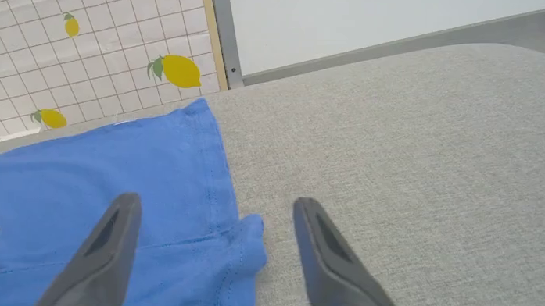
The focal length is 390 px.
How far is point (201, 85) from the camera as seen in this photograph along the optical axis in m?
0.85

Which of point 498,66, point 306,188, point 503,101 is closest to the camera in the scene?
point 306,188

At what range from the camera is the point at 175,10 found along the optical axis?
29.89 inches

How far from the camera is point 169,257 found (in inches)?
8.04

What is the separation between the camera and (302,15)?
3.324 ft

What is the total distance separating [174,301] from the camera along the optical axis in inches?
6.78

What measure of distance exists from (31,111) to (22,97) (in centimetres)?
3.7

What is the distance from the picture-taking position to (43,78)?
76.5 centimetres

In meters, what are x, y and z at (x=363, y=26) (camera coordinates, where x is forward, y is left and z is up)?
(1.070, -0.229, 0.328)

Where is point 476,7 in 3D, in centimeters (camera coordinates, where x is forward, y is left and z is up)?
(111.6, -52.3, 37.8)

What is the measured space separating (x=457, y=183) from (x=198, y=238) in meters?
0.17

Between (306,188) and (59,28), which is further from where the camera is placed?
(59,28)

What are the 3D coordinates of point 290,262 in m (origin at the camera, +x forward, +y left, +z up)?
(0.214, -0.009, -0.061)

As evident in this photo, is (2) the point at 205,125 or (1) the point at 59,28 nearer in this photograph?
(2) the point at 205,125

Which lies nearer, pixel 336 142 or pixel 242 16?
pixel 336 142

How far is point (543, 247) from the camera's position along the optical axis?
8.77 inches

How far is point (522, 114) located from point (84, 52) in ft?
2.44

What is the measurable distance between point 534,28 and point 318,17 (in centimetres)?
62.2

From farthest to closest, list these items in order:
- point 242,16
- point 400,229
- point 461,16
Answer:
1. point 461,16
2. point 242,16
3. point 400,229

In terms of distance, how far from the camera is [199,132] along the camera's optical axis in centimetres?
31.8

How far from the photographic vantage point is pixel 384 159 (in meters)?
0.28

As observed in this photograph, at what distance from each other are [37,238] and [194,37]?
0.64 metres

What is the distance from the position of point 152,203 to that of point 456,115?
24.3 centimetres
